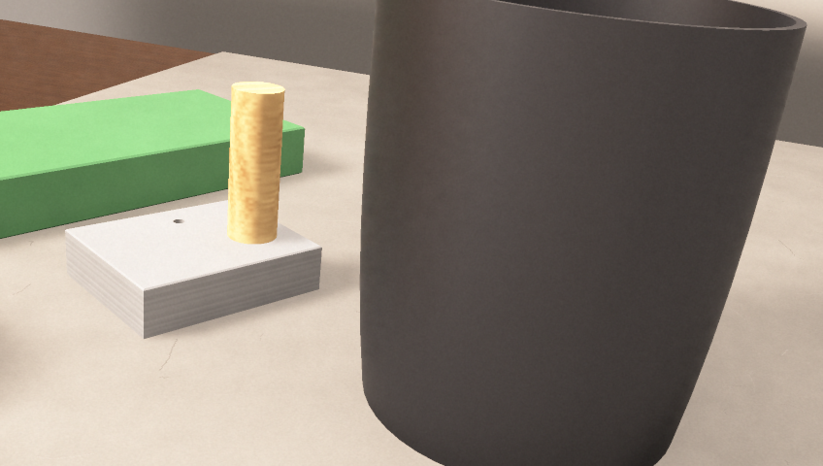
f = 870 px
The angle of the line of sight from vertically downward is 69°.
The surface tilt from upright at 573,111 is 1°.
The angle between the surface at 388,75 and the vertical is 1°.
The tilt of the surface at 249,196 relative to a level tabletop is 90°.
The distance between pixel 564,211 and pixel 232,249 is 6 inches.
